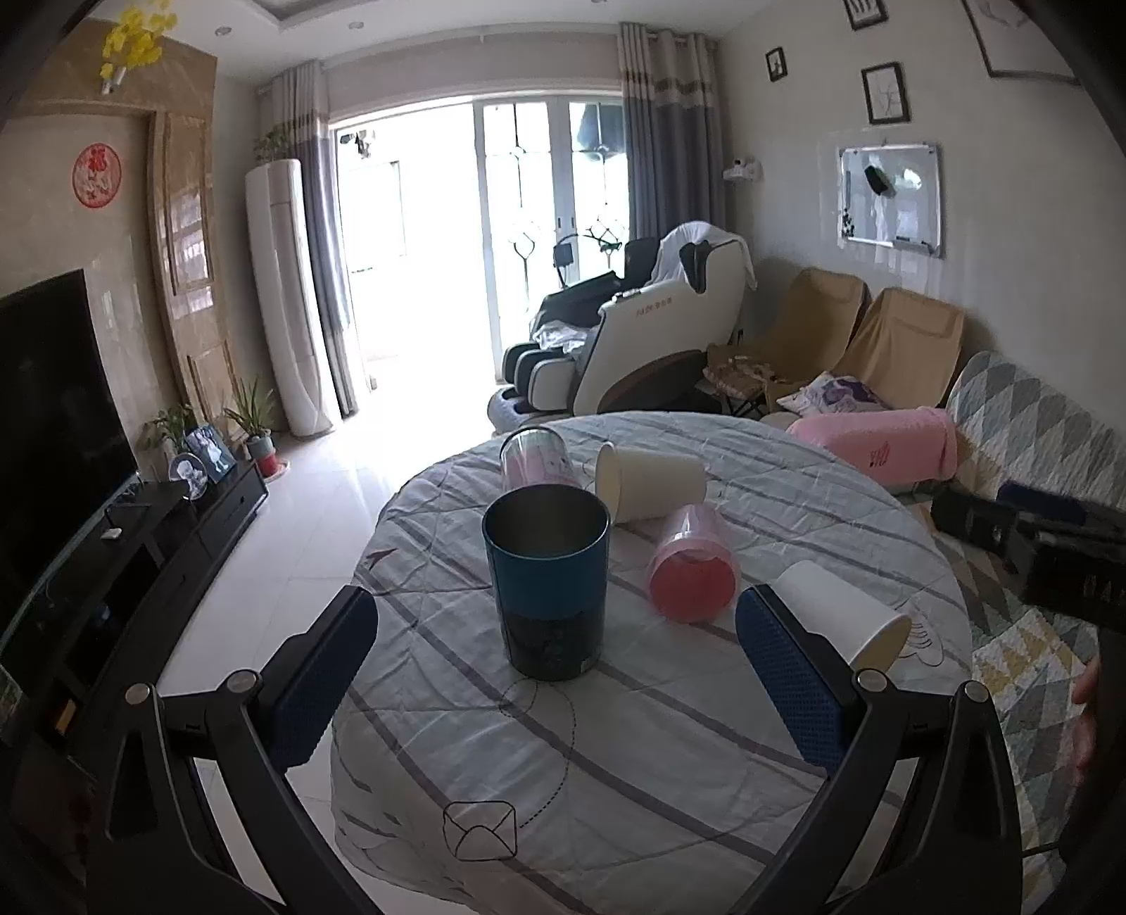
| 3D dist the cloth-covered round table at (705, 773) to the blue cup at (545, 581) | 13.7 centimetres |
| breadth of the blue cup | 5.9 centimetres |
